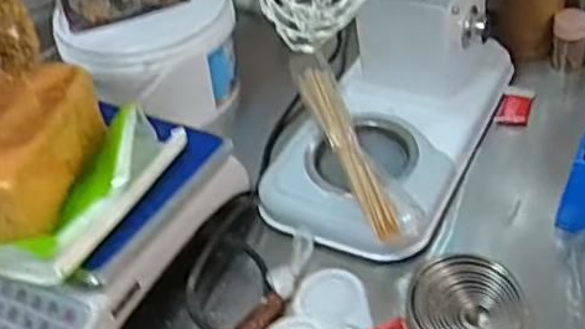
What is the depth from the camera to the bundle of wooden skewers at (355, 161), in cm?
84.9
